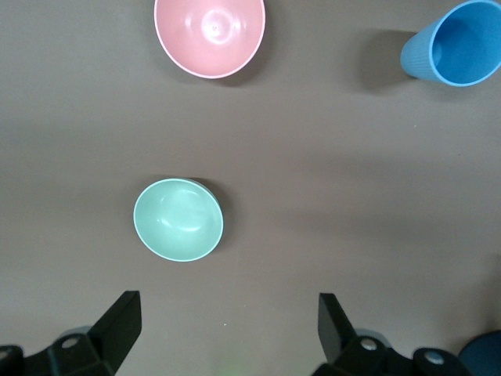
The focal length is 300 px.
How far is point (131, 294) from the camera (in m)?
0.143
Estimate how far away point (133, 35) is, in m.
0.422
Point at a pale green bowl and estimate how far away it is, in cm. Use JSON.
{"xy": [178, 215], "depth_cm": 49.6}
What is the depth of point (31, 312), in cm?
58.3
